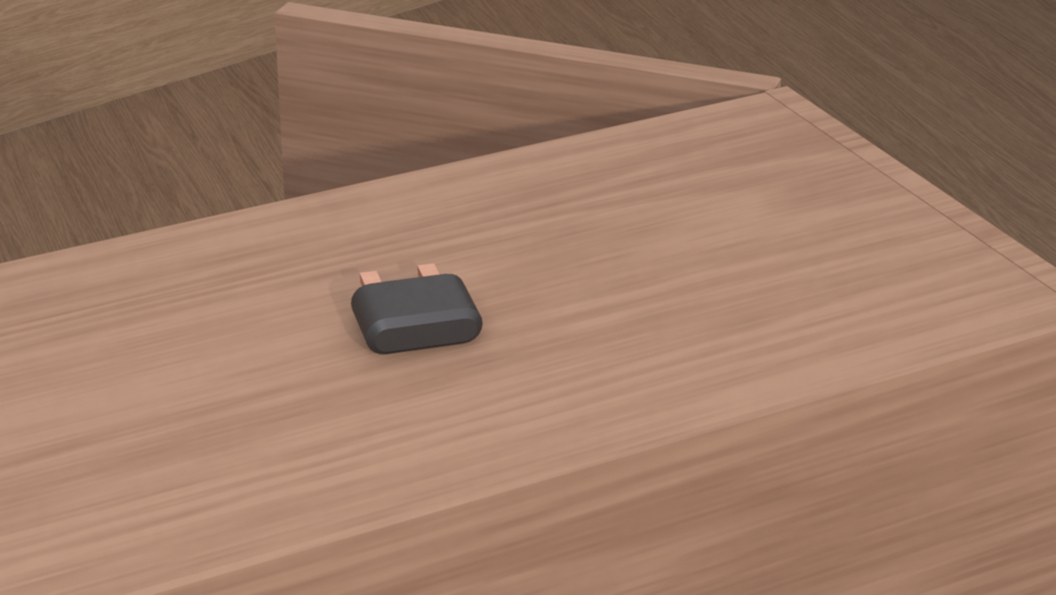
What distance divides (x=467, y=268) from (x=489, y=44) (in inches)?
8.42

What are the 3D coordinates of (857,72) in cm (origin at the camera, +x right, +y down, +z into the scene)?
(61.2, -41.9, 420.6)

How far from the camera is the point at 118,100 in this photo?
4076 mm

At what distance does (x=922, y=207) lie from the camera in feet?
2.979

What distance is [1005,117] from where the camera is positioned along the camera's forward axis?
4.038 metres

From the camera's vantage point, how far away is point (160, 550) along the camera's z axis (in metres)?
0.704

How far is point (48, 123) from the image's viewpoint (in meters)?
3.993

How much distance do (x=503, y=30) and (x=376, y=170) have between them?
329.5 centimetres

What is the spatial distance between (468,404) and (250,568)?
114 mm

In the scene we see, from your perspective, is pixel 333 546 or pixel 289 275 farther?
pixel 289 275

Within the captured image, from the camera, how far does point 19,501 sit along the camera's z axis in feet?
2.383

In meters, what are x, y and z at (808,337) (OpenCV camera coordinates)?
(0.101, 0.015, 0.818)

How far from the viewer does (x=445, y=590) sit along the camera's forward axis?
0.740 meters

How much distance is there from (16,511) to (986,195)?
320.0 centimetres

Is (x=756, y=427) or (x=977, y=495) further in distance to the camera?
(x=977, y=495)

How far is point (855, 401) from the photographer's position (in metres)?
0.791

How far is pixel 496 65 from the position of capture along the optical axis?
41.35 inches

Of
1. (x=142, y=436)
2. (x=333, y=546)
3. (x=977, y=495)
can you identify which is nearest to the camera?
(x=333, y=546)

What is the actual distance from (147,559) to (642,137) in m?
0.344

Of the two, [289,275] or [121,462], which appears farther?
[289,275]

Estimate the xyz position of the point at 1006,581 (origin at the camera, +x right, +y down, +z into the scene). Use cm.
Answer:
(18.5, 11.0, 87.6)

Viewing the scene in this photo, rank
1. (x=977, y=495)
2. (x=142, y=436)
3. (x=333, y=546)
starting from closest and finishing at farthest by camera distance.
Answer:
(x=333, y=546) < (x=142, y=436) < (x=977, y=495)

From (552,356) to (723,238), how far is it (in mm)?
112
